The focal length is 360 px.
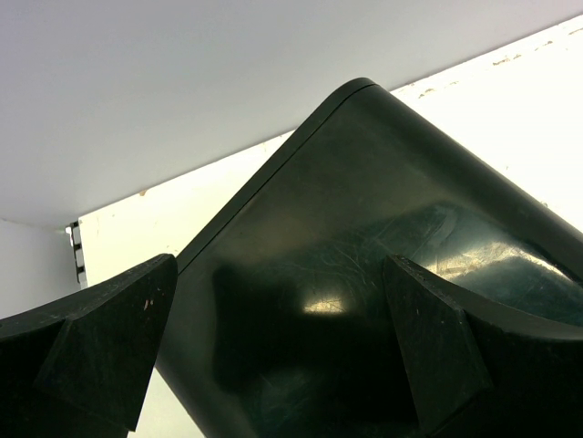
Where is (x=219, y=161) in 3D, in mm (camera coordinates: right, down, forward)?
(-80, -66, 383)

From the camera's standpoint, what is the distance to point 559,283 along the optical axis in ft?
0.45

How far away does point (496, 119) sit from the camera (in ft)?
1.06

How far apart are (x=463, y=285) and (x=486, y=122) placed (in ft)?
0.80

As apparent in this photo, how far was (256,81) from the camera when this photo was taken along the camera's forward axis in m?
0.29

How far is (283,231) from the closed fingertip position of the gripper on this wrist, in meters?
0.02

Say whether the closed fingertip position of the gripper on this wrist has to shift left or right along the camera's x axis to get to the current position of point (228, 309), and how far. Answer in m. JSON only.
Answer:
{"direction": "left", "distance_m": 0.025}

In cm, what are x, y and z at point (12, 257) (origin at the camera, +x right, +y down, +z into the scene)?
(-29.2, 3.5, 36.4)

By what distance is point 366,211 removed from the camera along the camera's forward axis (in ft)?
0.53

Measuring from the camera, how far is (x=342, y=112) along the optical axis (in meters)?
0.17

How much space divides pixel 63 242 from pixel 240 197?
14.11 inches

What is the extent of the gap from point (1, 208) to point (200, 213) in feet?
0.64

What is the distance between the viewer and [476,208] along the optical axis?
15.0 cm

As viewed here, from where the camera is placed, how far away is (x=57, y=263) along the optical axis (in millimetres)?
412

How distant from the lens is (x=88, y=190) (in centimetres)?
36.5

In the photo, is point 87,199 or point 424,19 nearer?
point 424,19

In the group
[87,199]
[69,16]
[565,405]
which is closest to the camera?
[565,405]

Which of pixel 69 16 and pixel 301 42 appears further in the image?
pixel 301 42

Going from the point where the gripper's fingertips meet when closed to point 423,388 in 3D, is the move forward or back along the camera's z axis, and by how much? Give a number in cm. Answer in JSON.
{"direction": "back", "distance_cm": 4.1}

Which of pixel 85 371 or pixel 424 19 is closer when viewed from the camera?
pixel 85 371

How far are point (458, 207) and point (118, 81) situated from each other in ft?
0.77

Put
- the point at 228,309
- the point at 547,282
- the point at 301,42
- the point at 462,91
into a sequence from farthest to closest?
the point at 462,91
the point at 301,42
the point at 228,309
the point at 547,282

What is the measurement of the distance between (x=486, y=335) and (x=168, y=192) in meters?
0.37

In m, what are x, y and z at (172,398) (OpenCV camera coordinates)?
(-0.120, 0.172, 0.348)

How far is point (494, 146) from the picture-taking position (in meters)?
0.32

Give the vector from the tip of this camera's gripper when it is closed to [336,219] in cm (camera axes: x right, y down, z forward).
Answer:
(2.5, -1.8, 1.4)

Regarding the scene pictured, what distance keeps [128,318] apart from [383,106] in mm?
144
